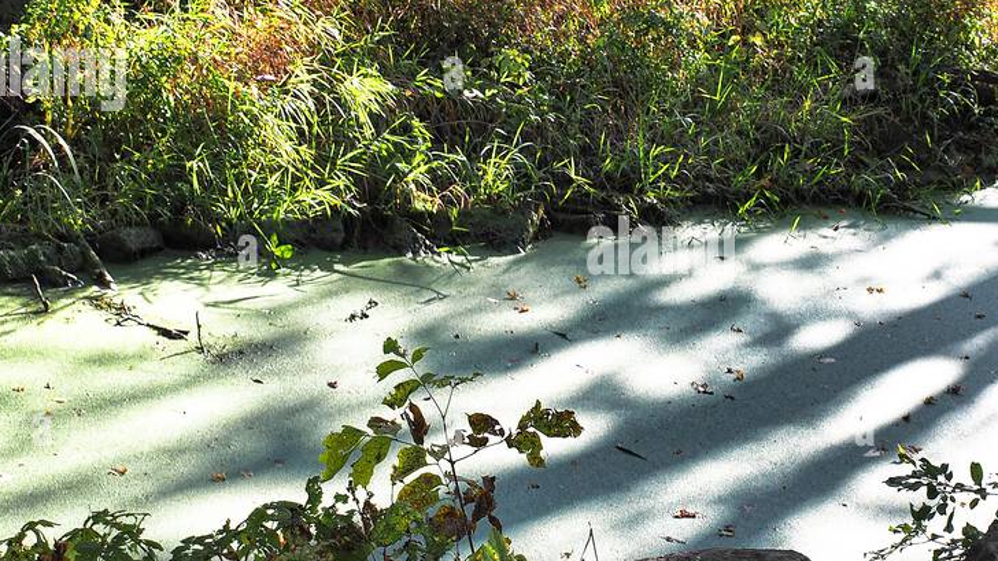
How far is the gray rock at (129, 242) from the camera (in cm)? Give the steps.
Endpoints: (95, 250), (162, 236)
Real size ≈ 22.1 cm
Apparent size = √((162 - 95)² + (250 - 236)²) = 68 px
Focal length ≈ 1750 px
Distance = focal length × real size / apparent size = 1750 × 22.1 / 68 = 568.8 cm
